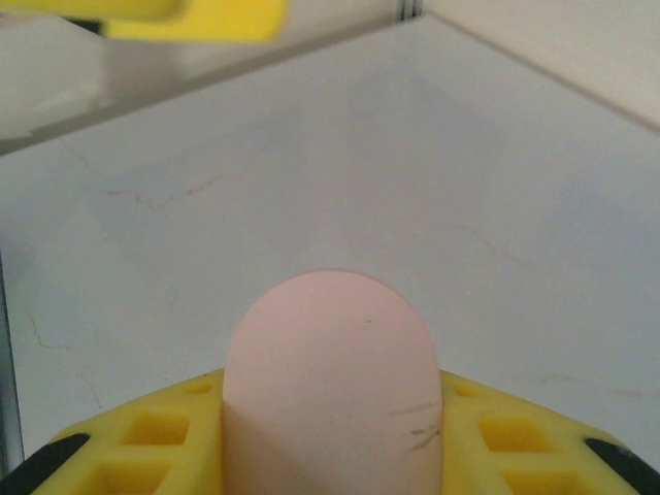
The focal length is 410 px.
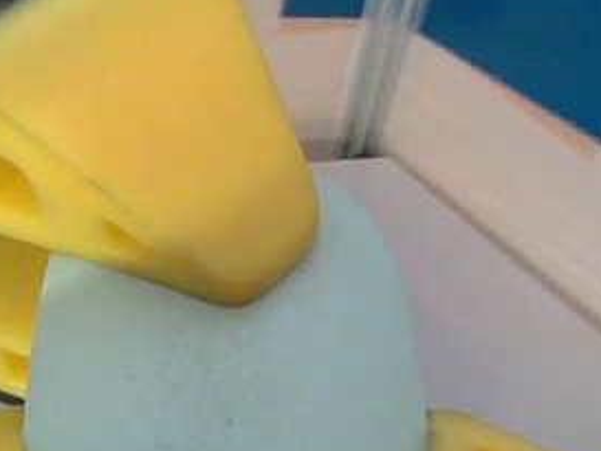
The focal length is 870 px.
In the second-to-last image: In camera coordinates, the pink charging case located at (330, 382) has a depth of 0.068 m.
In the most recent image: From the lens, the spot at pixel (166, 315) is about 0.088 m away.
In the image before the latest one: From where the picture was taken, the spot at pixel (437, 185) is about 0.441 m away.
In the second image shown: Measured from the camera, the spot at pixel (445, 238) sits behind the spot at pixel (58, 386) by 0.703 m.
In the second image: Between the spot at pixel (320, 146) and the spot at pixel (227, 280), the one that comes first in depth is the spot at pixel (227, 280).
